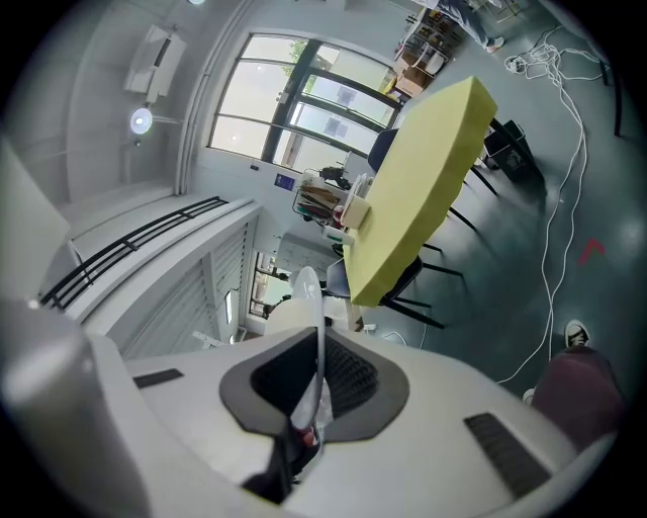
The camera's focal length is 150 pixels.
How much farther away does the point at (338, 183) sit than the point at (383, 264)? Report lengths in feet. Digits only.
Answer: 8
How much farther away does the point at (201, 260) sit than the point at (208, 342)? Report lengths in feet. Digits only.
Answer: 4
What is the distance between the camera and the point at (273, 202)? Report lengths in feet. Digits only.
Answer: 12
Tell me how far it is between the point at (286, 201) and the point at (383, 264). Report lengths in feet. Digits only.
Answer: 12
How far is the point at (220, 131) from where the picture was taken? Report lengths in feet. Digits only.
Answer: 10
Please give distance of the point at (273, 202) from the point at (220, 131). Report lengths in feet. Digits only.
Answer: 9
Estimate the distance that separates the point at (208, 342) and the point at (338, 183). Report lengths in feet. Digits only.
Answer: 11
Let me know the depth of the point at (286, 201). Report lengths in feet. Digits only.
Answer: 12
